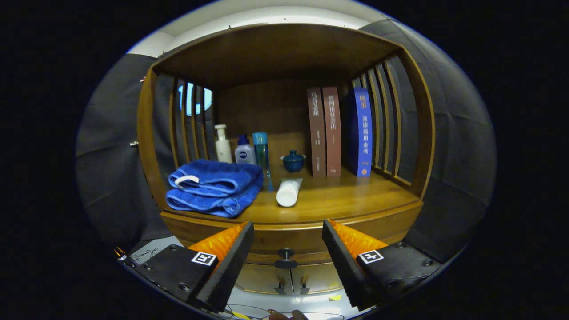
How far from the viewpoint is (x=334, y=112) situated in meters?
0.33

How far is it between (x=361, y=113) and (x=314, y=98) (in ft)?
0.41

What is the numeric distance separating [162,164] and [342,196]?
1.22m

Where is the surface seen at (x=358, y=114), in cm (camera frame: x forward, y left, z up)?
(30.6, -17.6, 14.4)

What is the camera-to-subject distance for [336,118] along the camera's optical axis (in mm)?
331

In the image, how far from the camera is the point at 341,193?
0.887 ft

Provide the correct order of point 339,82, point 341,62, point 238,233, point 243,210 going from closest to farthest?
point 238,233, point 243,210, point 341,62, point 339,82

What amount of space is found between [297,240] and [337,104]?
13.67 inches

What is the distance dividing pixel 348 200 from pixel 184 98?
1.583ft

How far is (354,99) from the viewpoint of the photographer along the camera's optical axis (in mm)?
306

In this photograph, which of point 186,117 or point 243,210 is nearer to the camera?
point 243,210

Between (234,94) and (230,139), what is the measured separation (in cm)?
20.6

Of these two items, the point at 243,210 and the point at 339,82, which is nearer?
the point at 243,210

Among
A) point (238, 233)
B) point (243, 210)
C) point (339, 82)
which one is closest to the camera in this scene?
point (238, 233)

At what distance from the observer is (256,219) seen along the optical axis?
0.21 meters

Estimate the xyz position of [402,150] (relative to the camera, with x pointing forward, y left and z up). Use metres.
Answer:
(0.626, -0.653, 0.098)

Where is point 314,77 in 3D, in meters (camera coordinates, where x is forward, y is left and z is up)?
(0.425, -0.100, 0.368)

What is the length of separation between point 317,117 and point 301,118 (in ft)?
0.54

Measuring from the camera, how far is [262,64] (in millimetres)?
301

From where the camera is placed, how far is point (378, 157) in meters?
0.36

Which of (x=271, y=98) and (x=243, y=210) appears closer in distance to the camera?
(x=243, y=210)

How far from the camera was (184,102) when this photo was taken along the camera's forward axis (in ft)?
0.93

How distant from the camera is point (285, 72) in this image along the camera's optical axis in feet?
1.24
